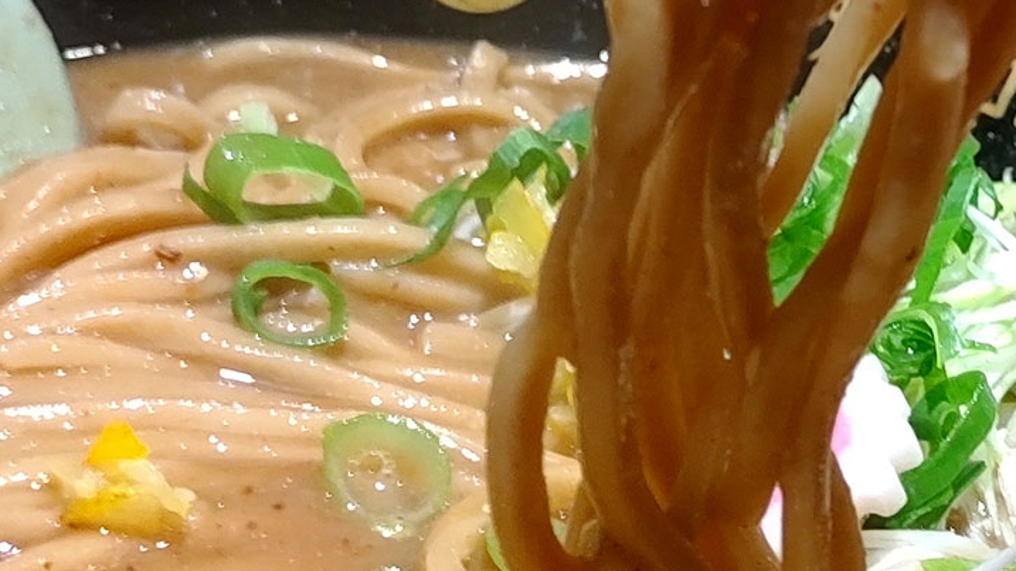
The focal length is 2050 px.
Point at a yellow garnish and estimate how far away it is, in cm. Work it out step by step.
Pixel: (119, 488)
Edge pixels: (58, 462), (186, 517)
Apparent size = √((186 − 58)² + (517 − 462)²) = 139 px
True size ≈ 2.0 cm
Distance from the camera = focal length × true size ÷ apparent size = 2050 × 2.0 ÷ 139 = 29.5 cm
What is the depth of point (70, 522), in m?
0.29
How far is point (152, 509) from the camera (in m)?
0.29
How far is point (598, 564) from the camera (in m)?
0.26
